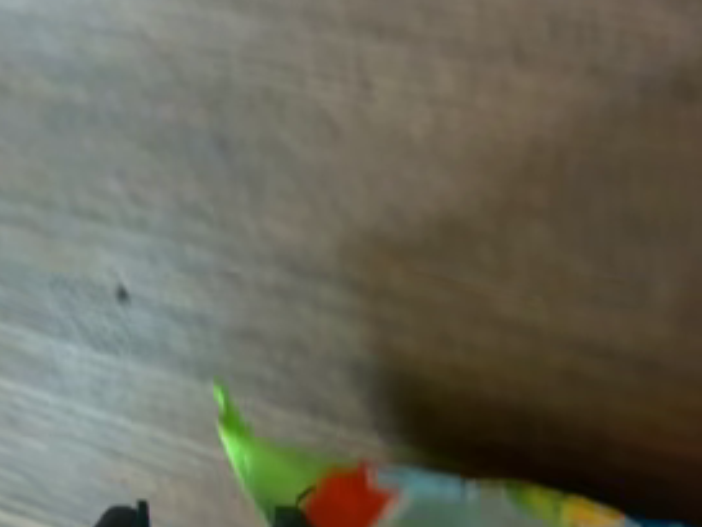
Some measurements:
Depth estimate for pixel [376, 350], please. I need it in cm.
13.8cm.
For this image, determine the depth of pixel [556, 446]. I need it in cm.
13.8cm.
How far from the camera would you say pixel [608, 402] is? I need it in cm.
13.3cm.
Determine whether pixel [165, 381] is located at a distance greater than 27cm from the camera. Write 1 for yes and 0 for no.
0
